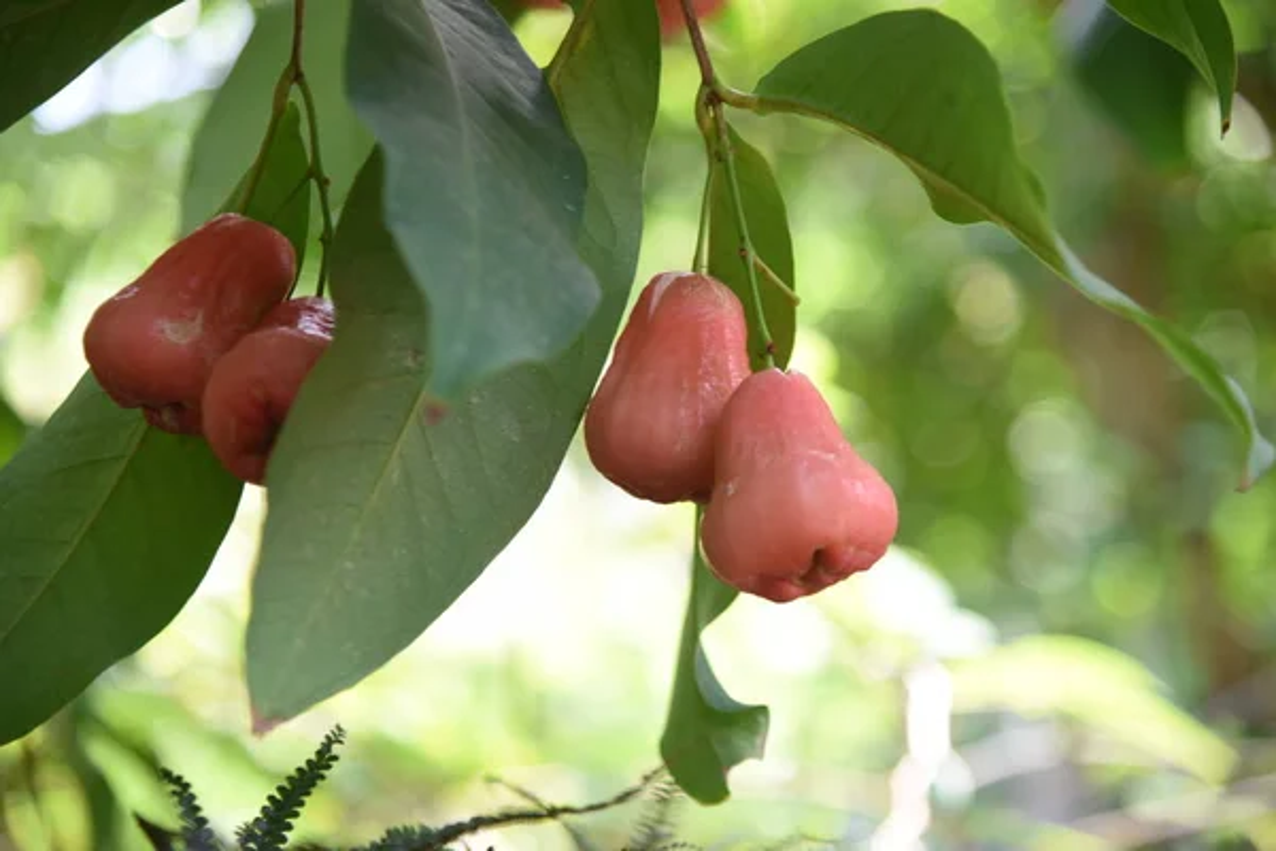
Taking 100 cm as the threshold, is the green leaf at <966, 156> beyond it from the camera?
no
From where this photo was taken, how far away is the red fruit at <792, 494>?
approx. 49.5 cm
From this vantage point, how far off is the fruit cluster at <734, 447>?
approx. 50.7 cm
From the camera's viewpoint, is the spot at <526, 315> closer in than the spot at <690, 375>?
yes
